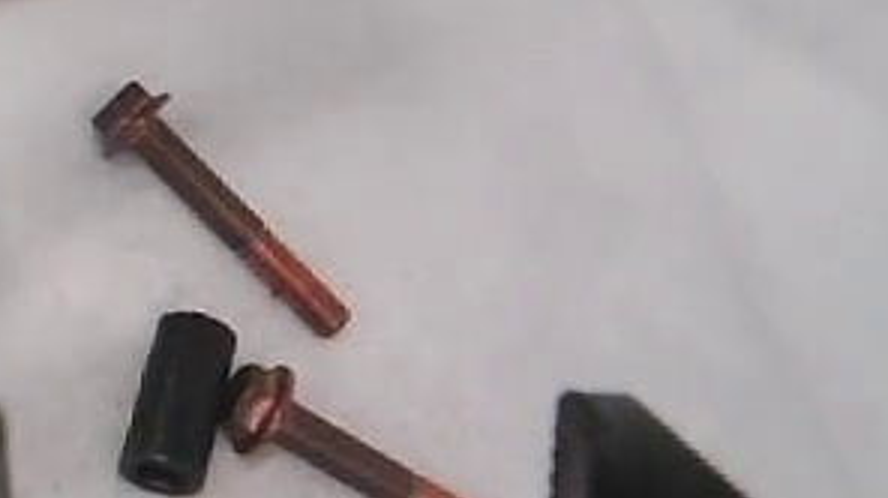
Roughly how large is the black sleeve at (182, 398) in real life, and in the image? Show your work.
Actual size ≈ 3.6 cm
Edge pixels: (156, 493), (205, 317)
Size in pixels = √((205 − 156)² + (493 − 317)²) = 183 px
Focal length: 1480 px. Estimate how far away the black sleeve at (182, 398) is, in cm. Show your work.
Depth = focal length × actual size / size in pixels = 1480 × 3.6 / 183 = 29.1 cm
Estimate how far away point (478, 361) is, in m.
0.35
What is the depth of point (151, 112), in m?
0.33
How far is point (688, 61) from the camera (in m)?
0.43
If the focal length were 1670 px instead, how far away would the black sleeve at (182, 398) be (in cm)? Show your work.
Depth = focal length × actual size / size in pixels = 1670 × 3.6 / 183 = 32.9 cm
